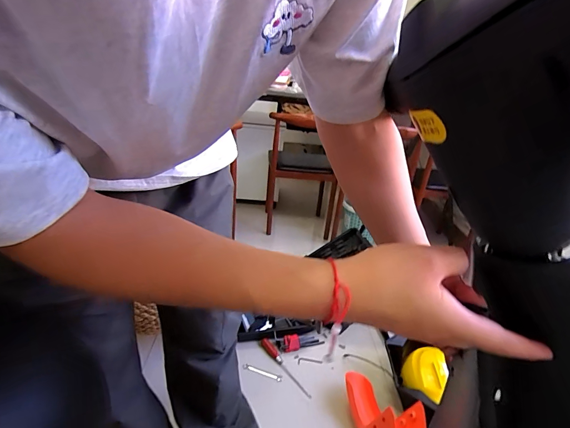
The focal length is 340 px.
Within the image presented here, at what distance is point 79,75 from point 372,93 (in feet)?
0.815

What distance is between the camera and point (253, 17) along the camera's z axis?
9.62 inches

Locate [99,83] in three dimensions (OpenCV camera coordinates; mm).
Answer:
(-117, -82, 212)

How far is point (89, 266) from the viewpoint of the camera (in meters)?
0.252

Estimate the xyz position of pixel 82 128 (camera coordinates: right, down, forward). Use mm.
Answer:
(-147, -62, 243)

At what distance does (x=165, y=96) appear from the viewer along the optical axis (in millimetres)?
248

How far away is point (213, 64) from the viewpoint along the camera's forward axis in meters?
0.265

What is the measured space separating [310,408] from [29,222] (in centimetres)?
103.3

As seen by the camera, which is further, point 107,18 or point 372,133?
point 372,133

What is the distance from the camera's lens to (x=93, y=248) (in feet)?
0.840

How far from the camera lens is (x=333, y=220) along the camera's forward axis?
1787 mm

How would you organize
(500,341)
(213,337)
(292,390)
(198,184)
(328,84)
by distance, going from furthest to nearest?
(292,390) → (213,337) → (198,184) → (328,84) → (500,341)

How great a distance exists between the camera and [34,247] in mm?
240

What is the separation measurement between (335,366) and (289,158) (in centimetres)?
115.1

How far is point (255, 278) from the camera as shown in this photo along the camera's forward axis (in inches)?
9.21

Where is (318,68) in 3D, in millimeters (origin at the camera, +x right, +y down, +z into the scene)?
(32, -139, 321)

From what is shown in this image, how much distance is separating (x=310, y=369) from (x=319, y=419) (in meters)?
0.152

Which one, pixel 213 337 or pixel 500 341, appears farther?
pixel 213 337

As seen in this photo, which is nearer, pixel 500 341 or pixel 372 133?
pixel 500 341

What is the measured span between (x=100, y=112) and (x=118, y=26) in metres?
0.064

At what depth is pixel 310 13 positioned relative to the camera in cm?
26.3

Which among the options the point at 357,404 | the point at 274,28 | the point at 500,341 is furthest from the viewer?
the point at 357,404

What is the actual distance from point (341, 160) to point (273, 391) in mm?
915
